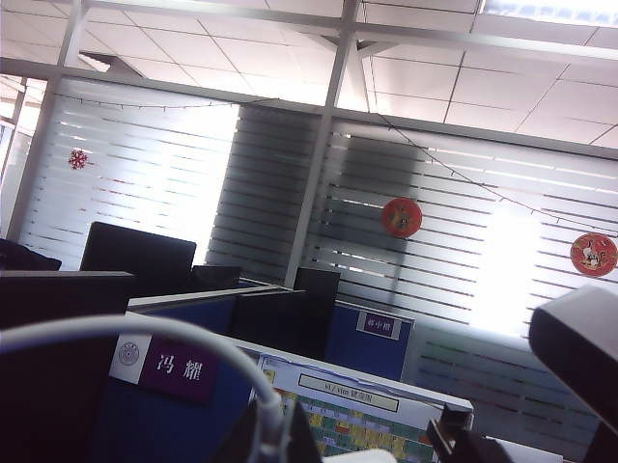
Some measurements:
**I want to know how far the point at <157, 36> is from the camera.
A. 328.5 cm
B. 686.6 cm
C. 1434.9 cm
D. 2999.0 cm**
A.

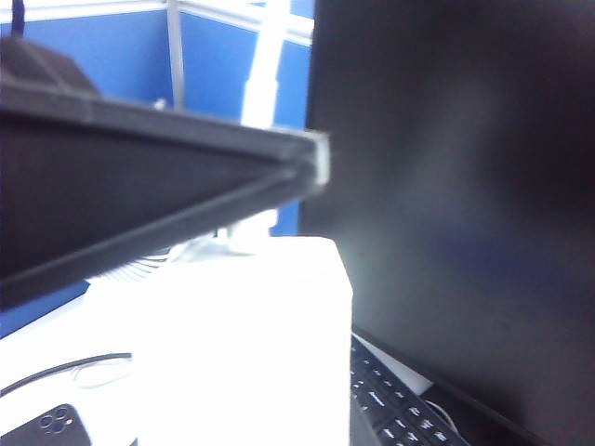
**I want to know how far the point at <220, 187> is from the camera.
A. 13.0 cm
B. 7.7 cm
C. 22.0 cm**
B.

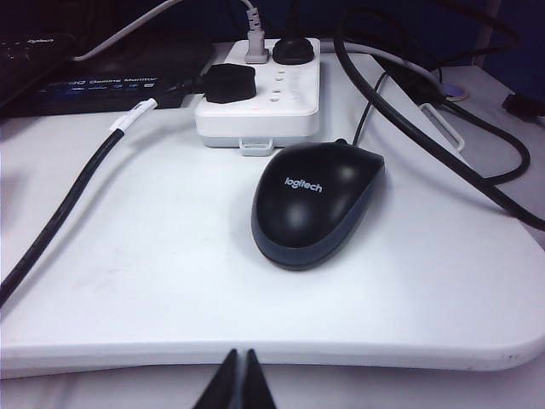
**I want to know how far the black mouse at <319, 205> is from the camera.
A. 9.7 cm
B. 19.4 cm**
B.

